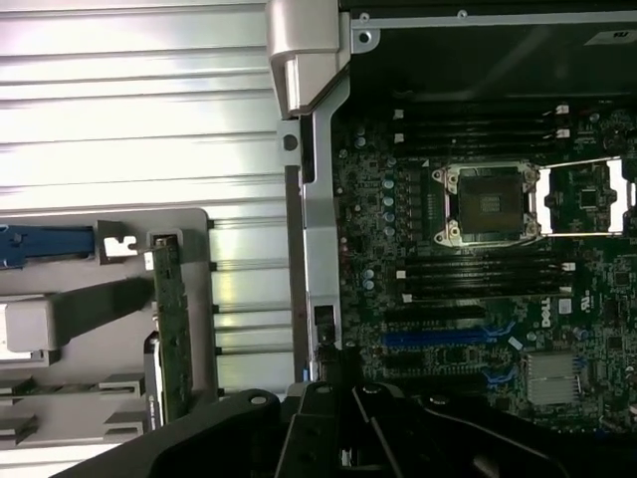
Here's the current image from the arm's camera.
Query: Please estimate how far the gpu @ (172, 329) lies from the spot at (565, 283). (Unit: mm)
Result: 339 mm.
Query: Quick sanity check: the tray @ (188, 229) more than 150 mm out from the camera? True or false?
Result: True.
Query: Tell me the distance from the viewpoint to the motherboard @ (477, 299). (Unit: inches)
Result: 13.7 in.
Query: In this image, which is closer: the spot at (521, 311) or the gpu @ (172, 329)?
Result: The gpu @ (172, 329).
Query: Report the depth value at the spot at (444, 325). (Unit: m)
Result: 0.349 m.
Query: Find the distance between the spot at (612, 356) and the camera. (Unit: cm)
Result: 35.4 cm.
